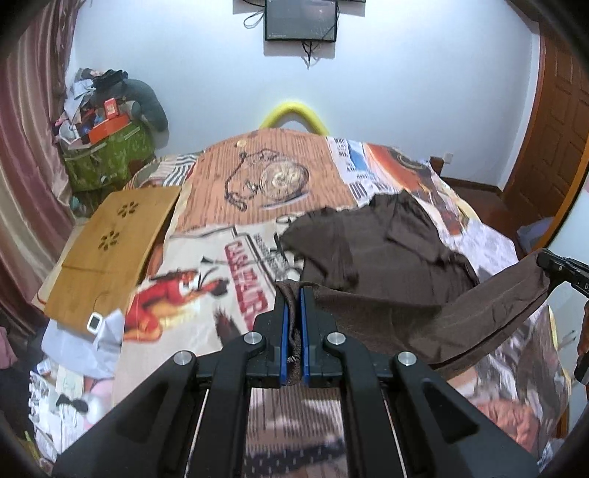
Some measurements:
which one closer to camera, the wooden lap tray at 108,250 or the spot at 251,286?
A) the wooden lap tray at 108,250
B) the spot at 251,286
B
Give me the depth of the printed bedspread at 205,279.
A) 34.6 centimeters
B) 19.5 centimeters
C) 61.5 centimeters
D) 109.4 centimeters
A
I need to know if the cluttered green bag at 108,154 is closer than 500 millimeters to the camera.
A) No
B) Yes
A
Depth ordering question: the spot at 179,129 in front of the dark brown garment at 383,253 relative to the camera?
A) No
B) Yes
A
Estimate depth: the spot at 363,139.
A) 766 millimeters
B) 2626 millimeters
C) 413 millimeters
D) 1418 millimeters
D
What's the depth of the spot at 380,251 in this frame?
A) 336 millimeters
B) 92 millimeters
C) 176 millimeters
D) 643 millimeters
A
